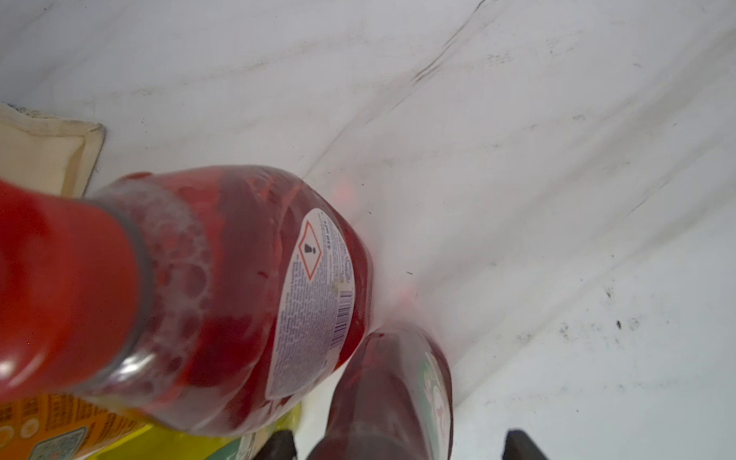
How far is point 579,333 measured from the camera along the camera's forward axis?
0.205m

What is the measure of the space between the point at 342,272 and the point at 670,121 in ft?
0.739

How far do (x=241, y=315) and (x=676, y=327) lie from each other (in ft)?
0.795

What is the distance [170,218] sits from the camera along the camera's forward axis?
77 mm

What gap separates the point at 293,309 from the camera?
0.370ft

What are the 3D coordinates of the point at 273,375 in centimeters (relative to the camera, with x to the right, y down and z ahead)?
(-2.9, 4.2, 11.1)

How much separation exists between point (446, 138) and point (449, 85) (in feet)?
0.118

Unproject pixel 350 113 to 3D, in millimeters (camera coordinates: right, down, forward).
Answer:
(-12, -77, 260)

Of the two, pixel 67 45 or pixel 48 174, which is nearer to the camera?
pixel 48 174

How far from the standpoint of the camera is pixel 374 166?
250mm

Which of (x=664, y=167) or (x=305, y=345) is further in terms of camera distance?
(x=664, y=167)

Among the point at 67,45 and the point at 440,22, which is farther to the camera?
the point at 67,45

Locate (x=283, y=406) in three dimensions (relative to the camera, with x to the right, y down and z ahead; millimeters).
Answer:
(-31, 62, 132)

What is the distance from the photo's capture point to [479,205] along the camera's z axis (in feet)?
0.756

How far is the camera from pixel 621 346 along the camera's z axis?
199mm

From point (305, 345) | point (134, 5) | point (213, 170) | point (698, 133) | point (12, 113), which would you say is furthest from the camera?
point (134, 5)

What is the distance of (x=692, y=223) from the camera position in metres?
0.202

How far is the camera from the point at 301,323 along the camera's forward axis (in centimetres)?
12.1

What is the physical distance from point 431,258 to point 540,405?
0.107m

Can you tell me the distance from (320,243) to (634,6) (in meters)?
0.260

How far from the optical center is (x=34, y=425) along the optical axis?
130 mm

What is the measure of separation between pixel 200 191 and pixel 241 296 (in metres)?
0.025

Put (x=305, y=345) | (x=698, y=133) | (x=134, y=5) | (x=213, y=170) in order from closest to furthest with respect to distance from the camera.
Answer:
1. (x=213, y=170)
2. (x=305, y=345)
3. (x=698, y=133)
4. (x=134, y=5)
